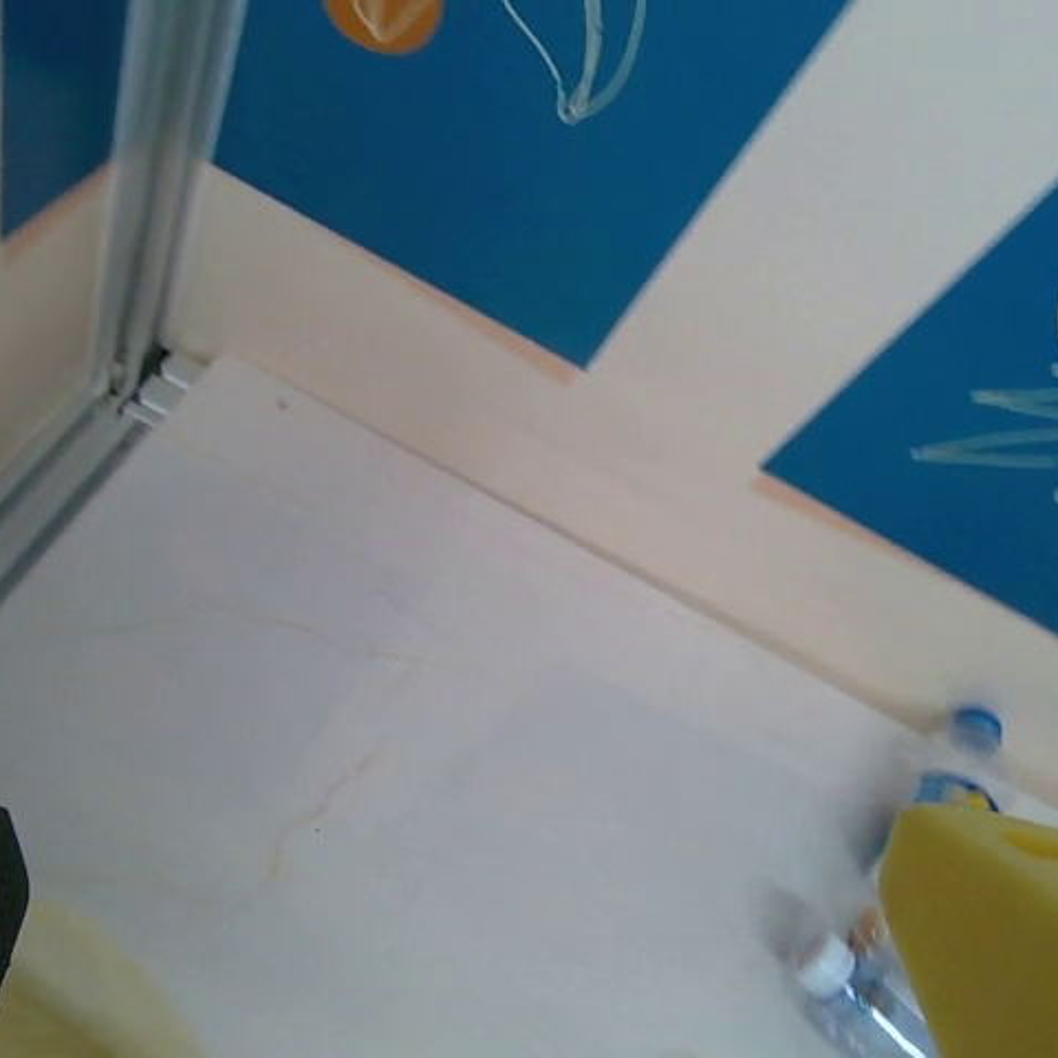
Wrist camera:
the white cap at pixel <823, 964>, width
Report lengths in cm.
about 3.1cm
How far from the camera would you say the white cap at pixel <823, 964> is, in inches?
about 17.8in
